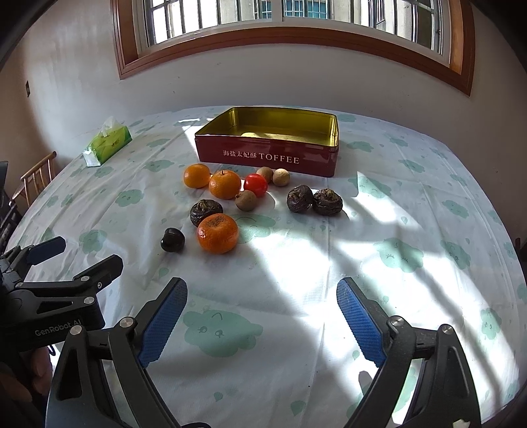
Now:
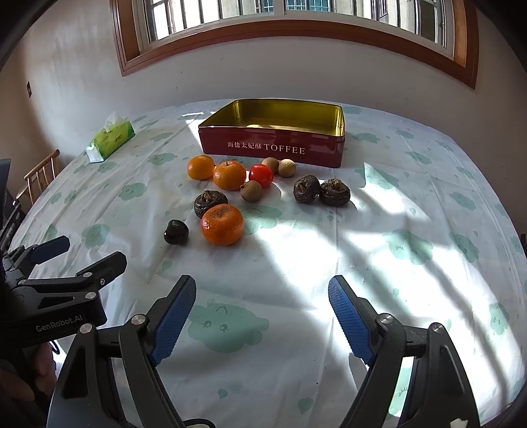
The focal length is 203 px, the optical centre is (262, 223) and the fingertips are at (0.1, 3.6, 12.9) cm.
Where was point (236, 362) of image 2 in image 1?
[231, 367]
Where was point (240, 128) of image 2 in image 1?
[236, 138]
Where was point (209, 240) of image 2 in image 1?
[205, 248]
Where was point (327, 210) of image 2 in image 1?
[320, 220]
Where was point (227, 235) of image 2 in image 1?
[222, 243]
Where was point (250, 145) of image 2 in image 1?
[246, 154]
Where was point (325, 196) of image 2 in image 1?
[318, 206]
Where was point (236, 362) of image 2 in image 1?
[231, 366]
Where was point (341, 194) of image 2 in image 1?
[334, 204]
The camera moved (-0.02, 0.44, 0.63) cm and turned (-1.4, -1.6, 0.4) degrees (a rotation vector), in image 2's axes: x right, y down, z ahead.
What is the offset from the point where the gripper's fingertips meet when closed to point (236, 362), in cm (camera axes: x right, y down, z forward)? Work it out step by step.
Same point in image 1: (231, 367)
Lens distortion: too large to triangulate
Estimated depth ≈ 12.6 cm
Right of the camera ≈ -2.0 cm
Down from the camera ≈ 10.5 cm
From the fingertips = (right, down, depth) - fingertips = (-2.0, 10.5, 12.6) - (0.1, 3.6, 12.9) = (-2.1, 6.9, -0.3) cm
Between the fingers? no
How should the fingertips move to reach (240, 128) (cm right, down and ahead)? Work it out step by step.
Same point in image 1: (236, 138)
Lens distortion: small
Without the rotation = (236, 138) rotated by (1.4, 1.6, -0.4) degrees = (241, 133)
Parallax in y = 133 - 128 = 5 px, too small to triangulate
Estimated depth ≈ 27.7 cm
Right of the camera ≈ -3.2 cm
Down from the camera ≈ -14.0 cm
From the fingertips = (right, down, depth) - fingertips = (-3.2, -14.0, 27.7) - (0.1, 3.6, 12.9) = (-3.3, -17.6, 14.8) cm
Between the fingers? no
